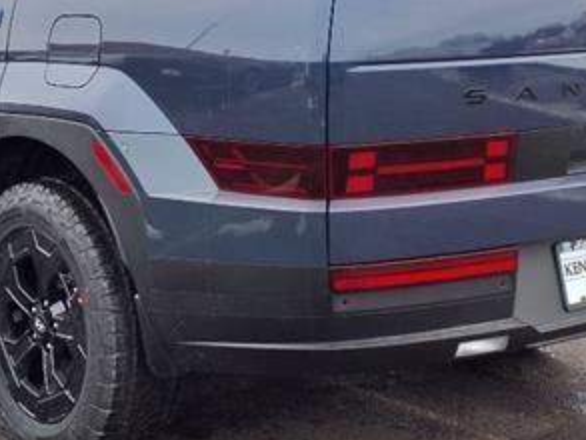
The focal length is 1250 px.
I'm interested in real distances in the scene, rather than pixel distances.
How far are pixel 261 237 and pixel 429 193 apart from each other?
1.39 ft

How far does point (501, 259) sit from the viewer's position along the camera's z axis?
3.18 metres

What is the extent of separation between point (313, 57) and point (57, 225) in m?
1.00

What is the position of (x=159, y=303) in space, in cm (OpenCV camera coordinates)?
(-35, 22, 328)

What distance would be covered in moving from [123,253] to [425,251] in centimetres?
82

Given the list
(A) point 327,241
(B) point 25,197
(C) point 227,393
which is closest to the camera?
(A) point 327,241

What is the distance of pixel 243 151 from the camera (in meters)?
3.06

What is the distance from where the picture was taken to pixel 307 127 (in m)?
2.95

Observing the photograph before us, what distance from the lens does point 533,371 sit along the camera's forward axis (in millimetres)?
4574

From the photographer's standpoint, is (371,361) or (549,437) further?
(549,437)

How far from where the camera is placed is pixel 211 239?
3133mm

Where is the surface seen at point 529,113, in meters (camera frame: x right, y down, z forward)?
(0.59, -0.27, 3.15)

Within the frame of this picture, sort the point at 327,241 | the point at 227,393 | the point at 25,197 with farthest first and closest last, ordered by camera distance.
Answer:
1. the point at 227,393
2. the point at 25,197
3. the point at 327,241

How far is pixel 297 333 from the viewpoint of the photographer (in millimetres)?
3132

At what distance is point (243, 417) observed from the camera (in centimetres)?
416

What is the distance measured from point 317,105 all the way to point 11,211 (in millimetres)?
1177

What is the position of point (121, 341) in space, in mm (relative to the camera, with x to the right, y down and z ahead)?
(-468, 329, 3409)

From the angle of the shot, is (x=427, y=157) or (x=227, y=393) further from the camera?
(x=227, y=393)

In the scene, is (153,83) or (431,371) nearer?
(153,83)

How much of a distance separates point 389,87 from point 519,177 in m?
0.46

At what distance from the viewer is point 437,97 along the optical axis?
3009mm

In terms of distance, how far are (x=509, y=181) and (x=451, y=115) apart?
0.85 ft

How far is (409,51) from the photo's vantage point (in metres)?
2.97
